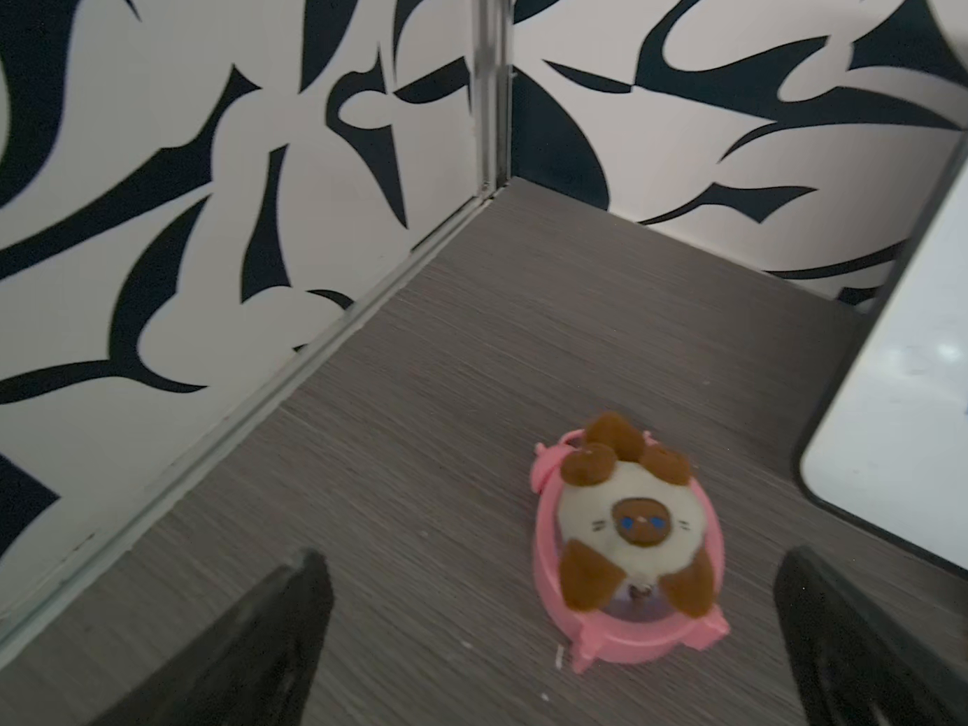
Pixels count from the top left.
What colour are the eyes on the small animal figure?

Blue

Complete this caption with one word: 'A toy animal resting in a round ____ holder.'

Pink

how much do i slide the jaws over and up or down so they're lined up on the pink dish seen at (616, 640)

3.7 cm right, 14.7 cm down.

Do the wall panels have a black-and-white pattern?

Yes, they do

